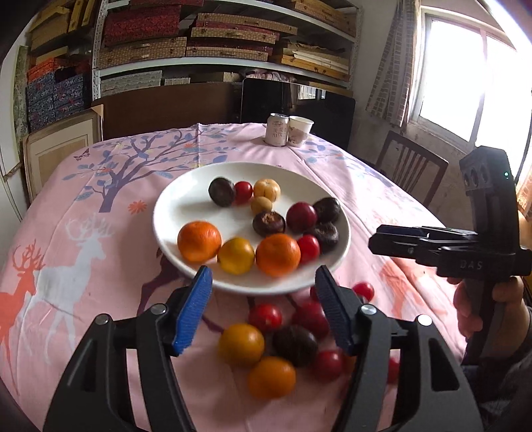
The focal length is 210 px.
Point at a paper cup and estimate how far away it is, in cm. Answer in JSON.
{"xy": [300, 130], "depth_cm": 54.9}
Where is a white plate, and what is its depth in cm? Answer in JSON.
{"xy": [173, 203], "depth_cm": 26.0}
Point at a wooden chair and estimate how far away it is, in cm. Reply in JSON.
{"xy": [411, 166], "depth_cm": 78.1}
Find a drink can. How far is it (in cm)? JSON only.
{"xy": [277, 130], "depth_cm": 53.8}
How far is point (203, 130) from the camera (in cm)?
61.1
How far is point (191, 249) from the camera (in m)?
0.186
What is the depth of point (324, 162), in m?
0.511
